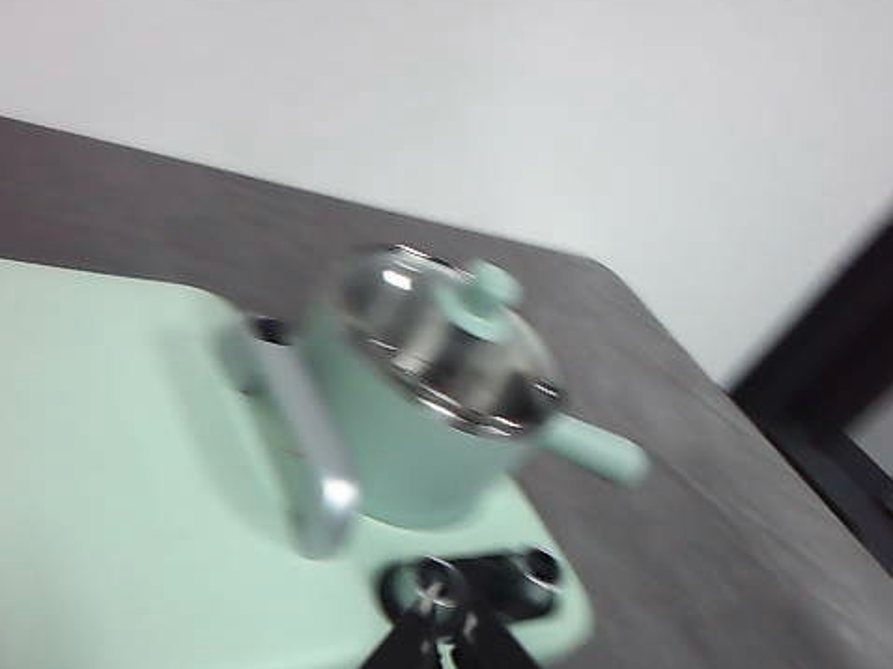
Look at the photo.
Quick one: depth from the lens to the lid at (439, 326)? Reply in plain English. It's about 47.0 centimetres away.
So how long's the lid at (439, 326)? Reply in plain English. close to 14.9 centimetres
